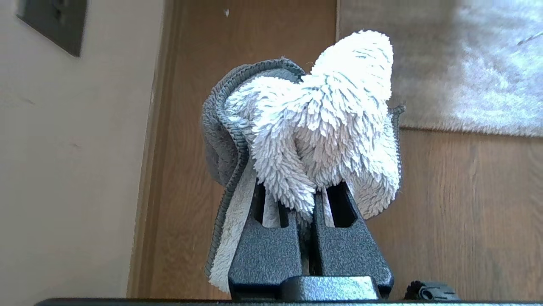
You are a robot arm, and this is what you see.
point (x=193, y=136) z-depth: 65.0 cm.
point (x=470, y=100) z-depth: 66.9 cm.
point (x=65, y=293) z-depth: 37.3 cm.
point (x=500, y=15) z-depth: 70.2 cm.
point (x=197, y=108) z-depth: 65.9 cm.
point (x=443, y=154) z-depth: 65.9 cm.
